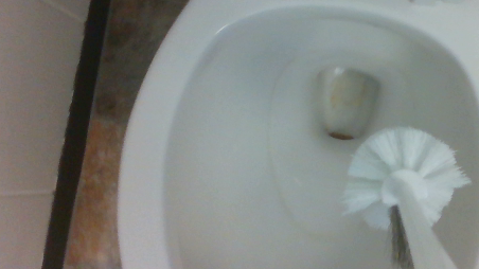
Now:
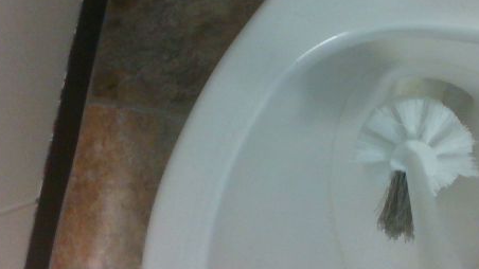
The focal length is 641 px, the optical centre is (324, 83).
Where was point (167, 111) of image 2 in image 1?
hidden
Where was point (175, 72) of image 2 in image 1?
hidden
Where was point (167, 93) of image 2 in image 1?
hidden
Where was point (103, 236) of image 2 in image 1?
[108, 233]
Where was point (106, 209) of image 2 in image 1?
[109, 209]
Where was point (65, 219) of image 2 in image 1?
[77, 221]
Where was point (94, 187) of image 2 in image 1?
[99, 193]
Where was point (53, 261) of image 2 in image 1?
[68, 256]
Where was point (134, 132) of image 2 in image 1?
hidden
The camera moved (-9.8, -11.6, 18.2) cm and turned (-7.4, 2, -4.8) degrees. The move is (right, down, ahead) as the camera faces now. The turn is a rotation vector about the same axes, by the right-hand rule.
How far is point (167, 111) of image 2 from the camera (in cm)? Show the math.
Same point in image 1: hidden, so can't triangulate
Estimated depth ~ 75.7 cm
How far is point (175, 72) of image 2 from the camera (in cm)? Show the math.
Same point in image 1: hidden, so can't triangulate
Estimated depth ~ 75.4 cm
